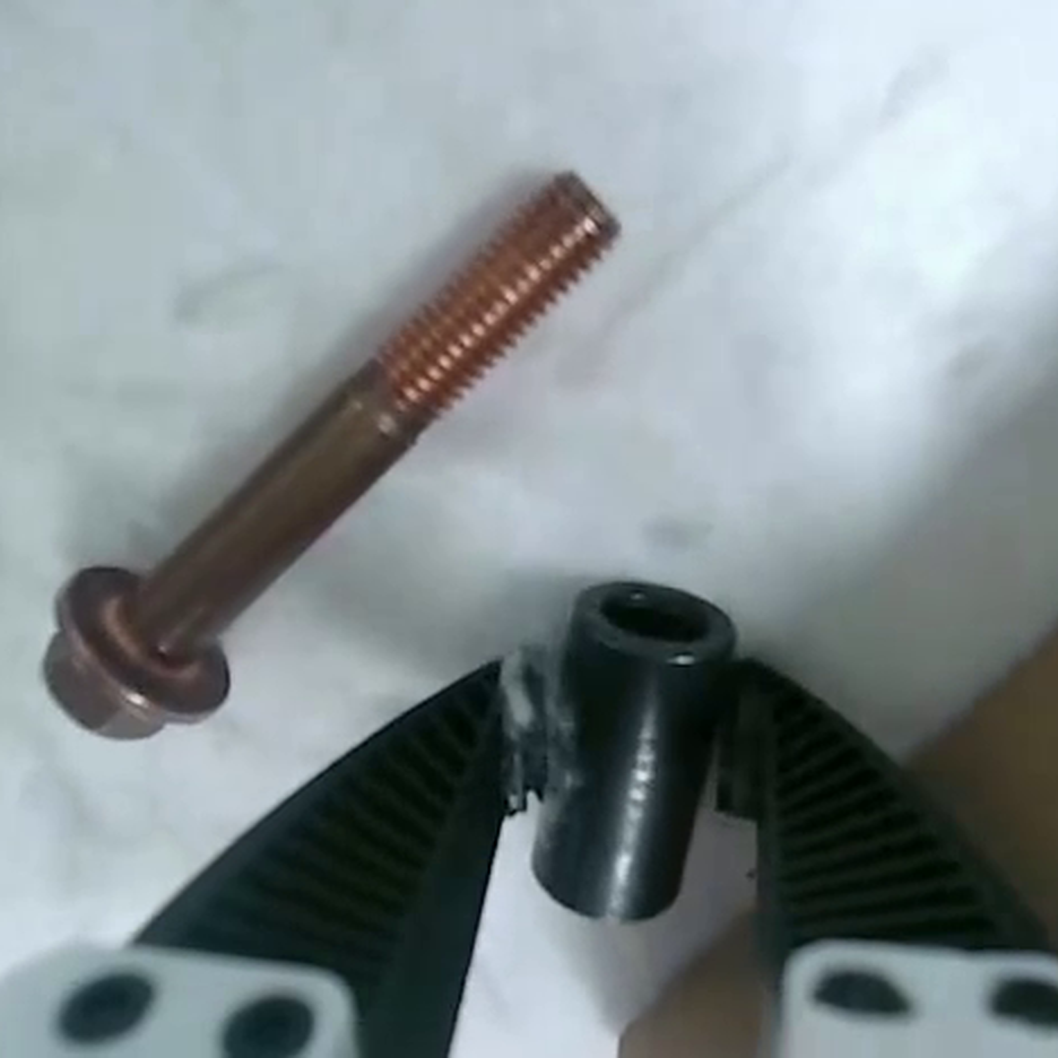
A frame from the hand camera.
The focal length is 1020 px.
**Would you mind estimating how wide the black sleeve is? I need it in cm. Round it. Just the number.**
2

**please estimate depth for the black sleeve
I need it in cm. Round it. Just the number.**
11

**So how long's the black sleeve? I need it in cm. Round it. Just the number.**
4

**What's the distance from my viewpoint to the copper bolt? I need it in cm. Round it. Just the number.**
10

